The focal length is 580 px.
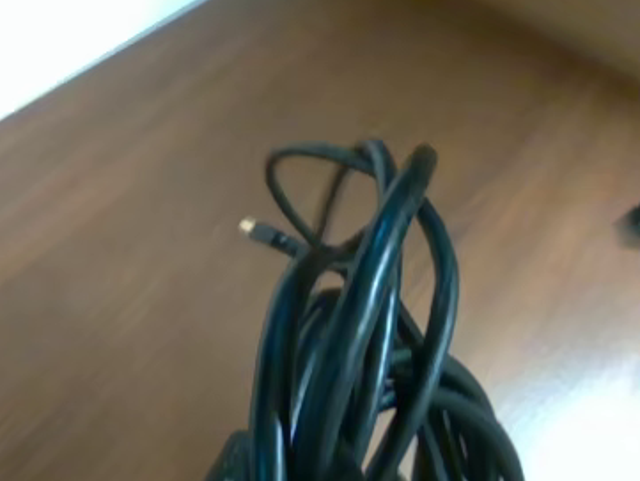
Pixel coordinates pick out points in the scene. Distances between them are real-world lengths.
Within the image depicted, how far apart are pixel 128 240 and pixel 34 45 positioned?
8.52 inches

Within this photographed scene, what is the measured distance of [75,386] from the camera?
1.336 ft

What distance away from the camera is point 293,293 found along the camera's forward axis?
105 millimetres

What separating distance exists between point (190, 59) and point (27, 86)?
17.6 centimetres

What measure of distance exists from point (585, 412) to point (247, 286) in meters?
0.299

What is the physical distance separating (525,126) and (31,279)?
0.553m

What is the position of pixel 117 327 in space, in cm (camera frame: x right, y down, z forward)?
(-15.8, 6.8, 44.1)

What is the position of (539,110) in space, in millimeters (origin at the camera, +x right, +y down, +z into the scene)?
(266, -156, 712)

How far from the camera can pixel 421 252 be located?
0.542m

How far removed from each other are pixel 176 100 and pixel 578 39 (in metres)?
0.573

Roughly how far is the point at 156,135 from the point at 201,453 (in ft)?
1.037

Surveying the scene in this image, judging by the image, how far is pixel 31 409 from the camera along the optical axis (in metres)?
0.392

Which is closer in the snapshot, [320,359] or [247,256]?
[320,359]

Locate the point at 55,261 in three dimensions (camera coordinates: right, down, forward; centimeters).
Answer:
(-21.8, 1.7, 46.5)

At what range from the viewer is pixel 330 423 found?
87mm

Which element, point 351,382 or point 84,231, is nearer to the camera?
point 351,382

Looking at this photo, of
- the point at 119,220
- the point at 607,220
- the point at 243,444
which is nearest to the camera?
the point at 243,444

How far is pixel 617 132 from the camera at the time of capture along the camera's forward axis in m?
0.715

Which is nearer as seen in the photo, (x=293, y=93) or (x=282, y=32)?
(x=293, y=93)

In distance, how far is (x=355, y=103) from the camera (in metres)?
0.655

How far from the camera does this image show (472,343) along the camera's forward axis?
1.621 ft

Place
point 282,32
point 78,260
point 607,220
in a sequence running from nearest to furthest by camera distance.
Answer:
point 78,260 < point 607,220 < point 282,32

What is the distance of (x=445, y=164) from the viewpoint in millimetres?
622
